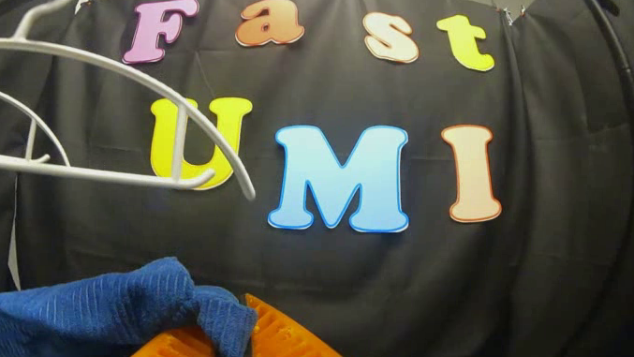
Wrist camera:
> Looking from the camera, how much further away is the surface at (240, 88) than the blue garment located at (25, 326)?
Approximately 75.2 centimeters.
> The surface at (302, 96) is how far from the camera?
Somewhere near 81.4 centimeters.
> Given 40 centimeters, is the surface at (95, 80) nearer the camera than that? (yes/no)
no
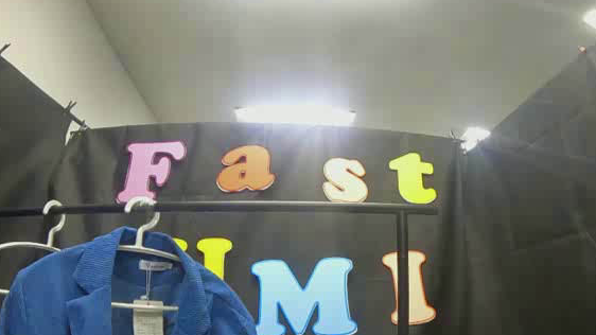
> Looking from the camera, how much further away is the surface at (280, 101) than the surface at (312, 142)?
Approximately 162.6 centimeters.
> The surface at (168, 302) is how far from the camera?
Somewhere near 47.7 centimeters.
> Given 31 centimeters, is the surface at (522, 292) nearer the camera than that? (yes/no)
no
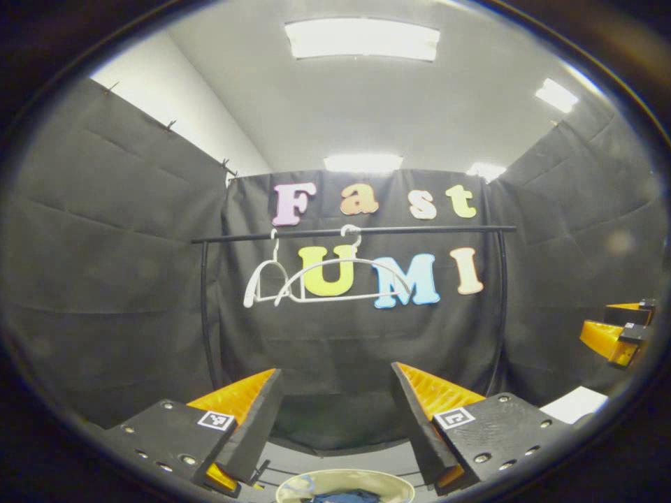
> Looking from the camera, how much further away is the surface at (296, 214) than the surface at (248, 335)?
Approximately 31.9 centimeters.
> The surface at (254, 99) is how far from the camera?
Somewhere near 186.0 centimeters.
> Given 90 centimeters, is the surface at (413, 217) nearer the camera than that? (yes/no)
no
